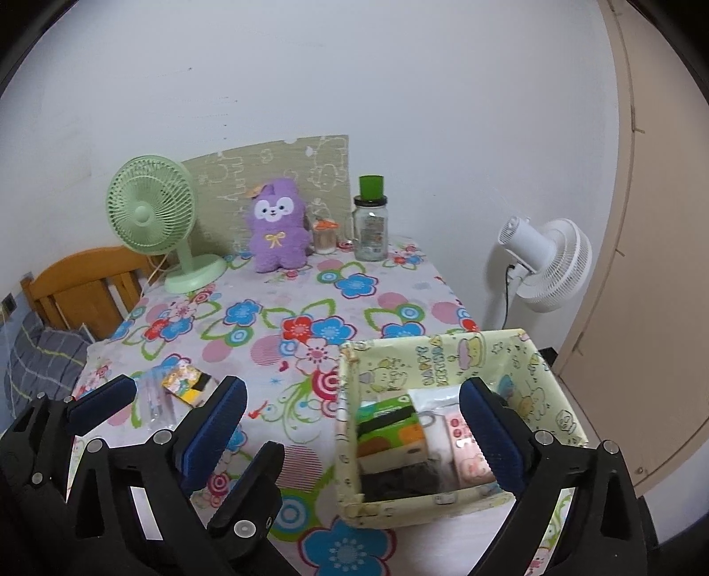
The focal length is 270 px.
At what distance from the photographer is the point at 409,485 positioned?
0.168 m

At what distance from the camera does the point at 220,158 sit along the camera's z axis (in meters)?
0.557

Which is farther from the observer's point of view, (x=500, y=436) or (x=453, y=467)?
(x=453, y=467)

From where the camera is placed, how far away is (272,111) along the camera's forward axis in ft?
1.685

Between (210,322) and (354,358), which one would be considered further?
(210,322)

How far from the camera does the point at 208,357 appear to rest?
37.6 centimetres

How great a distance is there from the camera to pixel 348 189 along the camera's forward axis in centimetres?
65.2

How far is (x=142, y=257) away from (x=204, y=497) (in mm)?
701

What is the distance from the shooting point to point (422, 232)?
737 mm

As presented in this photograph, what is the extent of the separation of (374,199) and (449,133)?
313 mm

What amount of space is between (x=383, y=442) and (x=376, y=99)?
0.688 metres

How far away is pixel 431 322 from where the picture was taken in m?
0.424

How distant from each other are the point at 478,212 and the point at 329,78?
1.805 ft

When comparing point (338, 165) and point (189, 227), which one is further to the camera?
point (338, 165)

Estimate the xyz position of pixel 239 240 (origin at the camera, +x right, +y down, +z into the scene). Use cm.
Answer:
(-30.5, -17.2, 68.6)

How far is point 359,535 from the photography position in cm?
17.9

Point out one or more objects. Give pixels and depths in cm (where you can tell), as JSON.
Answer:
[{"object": "small colourful packet", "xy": [186, 383], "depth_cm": 29.9}, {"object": "clear wrapper", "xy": [153, 401]}, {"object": "pale yellow fabric box", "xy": [448, 421], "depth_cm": 23.6}]

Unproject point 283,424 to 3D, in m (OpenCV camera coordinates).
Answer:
(-0.078, 0.138, 0.285)
